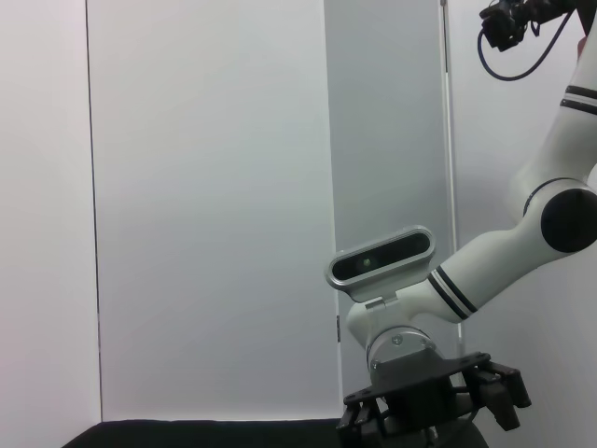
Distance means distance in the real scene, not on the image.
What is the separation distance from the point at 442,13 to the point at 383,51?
0.147 metres

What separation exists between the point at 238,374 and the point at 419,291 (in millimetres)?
412

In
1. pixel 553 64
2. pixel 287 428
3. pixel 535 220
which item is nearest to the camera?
pixel 535 220

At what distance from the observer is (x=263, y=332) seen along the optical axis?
2.901ft

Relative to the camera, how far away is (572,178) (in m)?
0.548

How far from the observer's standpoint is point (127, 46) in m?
0.894

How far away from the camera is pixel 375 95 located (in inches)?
52.13

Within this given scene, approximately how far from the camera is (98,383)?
2.952 ft

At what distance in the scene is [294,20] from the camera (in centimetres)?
87.7

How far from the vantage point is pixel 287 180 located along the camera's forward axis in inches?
34.76

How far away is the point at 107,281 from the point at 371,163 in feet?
2.277

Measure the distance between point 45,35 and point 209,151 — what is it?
28.0cm

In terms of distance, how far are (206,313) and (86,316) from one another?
0.182 m

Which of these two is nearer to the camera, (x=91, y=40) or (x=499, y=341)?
(x=91, y=40)

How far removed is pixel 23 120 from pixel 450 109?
2.974 feet

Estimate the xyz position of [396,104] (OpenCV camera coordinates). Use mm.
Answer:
(243, -285, 1322)

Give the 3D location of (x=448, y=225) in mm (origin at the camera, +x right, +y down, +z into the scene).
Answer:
(371, -4, 1357)

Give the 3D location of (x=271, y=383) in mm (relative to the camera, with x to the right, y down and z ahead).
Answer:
(-31, 242, 883)

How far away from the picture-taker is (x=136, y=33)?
0.893m

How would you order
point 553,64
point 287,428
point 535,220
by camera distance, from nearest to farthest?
point 535,220 → point 287,428 → point 553,64

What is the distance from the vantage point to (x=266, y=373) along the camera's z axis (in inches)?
34.80

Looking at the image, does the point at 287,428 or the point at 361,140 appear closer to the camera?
the point at 287,428
